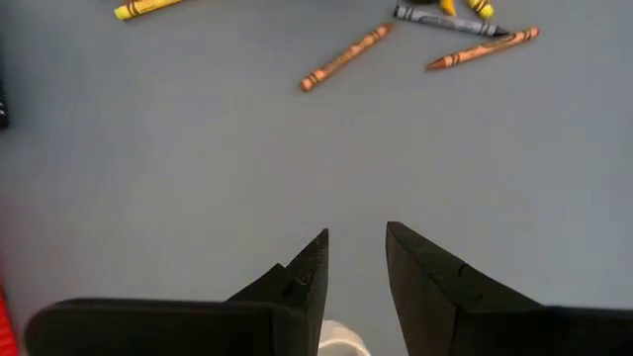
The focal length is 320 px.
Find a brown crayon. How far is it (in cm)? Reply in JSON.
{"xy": [374, 36], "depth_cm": 25.0}
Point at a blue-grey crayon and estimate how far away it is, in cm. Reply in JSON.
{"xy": [485, 30], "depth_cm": 24.8}
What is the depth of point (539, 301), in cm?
22.9
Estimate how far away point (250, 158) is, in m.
0.240
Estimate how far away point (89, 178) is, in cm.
23.8
